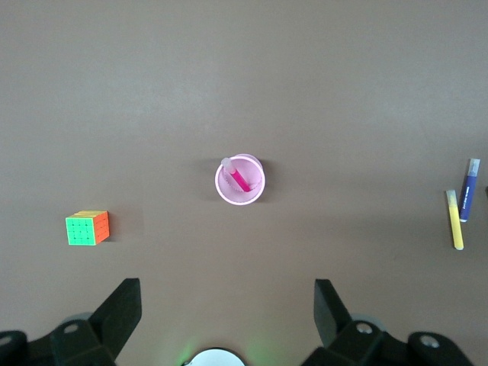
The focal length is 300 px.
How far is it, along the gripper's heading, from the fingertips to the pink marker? 368 mm
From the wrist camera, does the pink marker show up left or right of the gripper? left
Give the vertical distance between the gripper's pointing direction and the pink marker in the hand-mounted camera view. up: 69 mm
